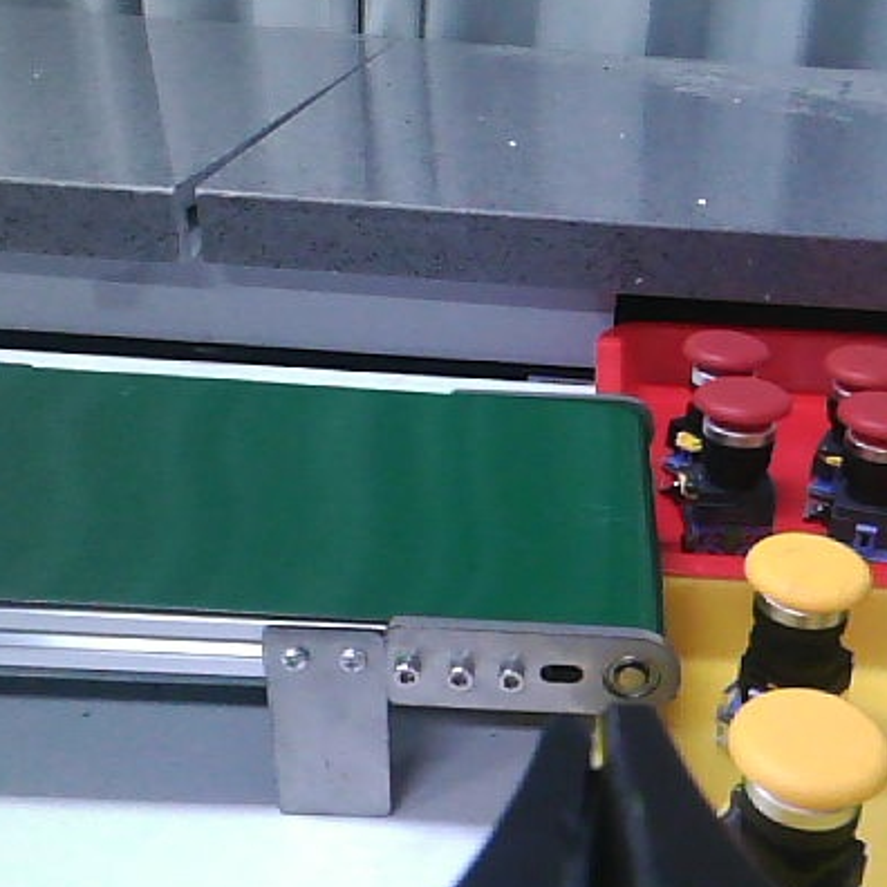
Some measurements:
The camera sees the red button @ <744, 404> at a depth of 42.1 cm.
The camera sees the yellow button @ <809, 747> at a depth of 25.8 cm.
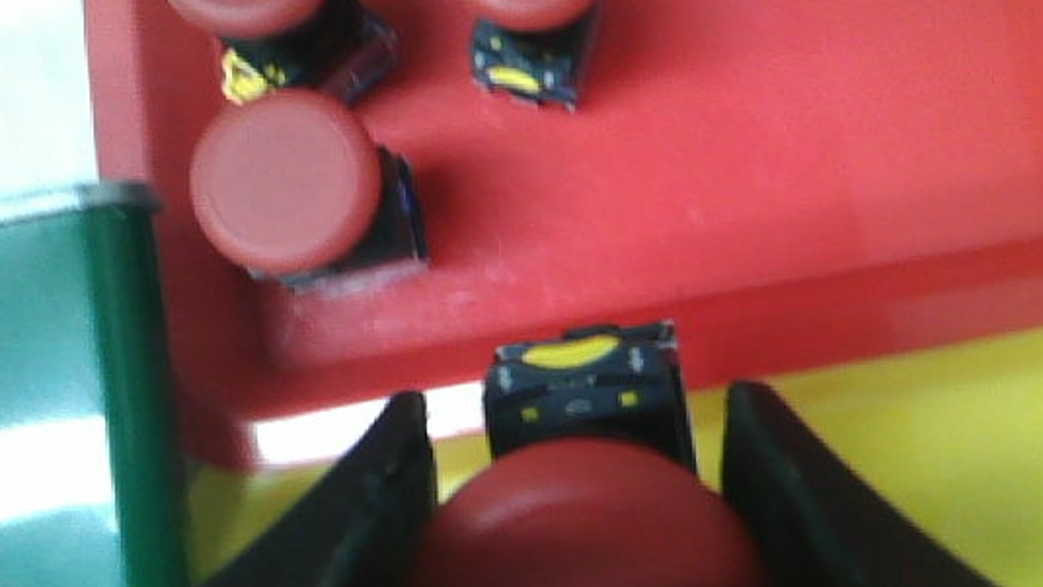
The camera sees the red tray @ <889, 116> at a depth of 28.1 cm.
The camera sees the red button @ <283, 166> at a depth of 19.8 cm.
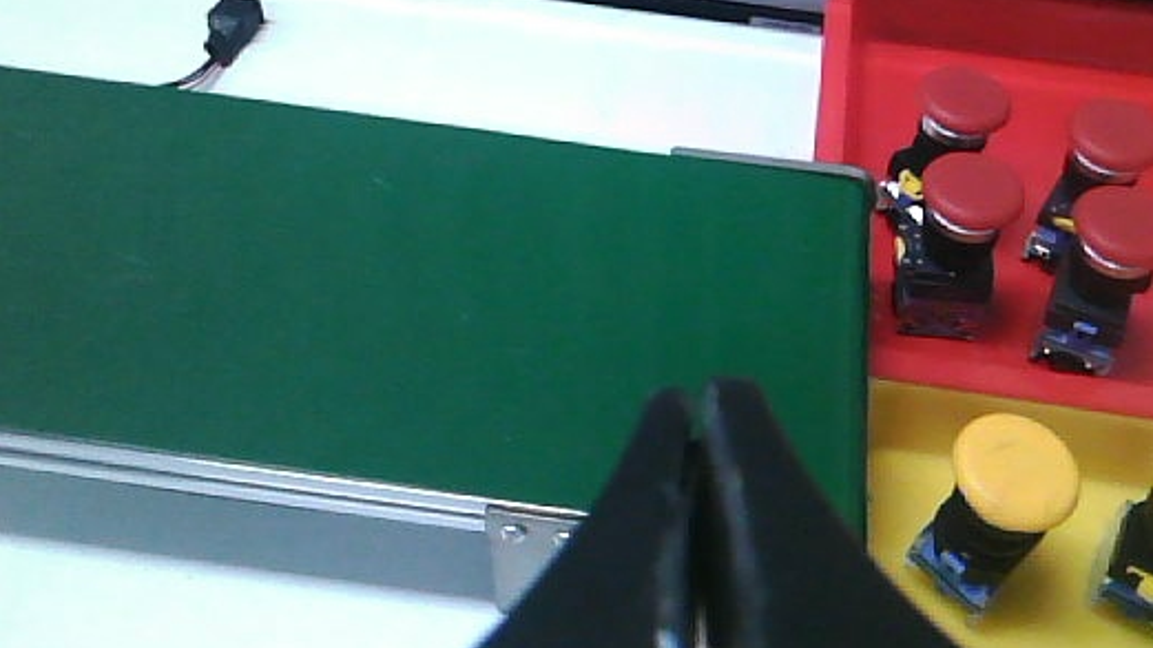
The camera sees the red button @ <970, 189> at a depth of 40.2 cm.
The camera sees the yellow button @ <1019, 476> at a depth of 32.5 cm.
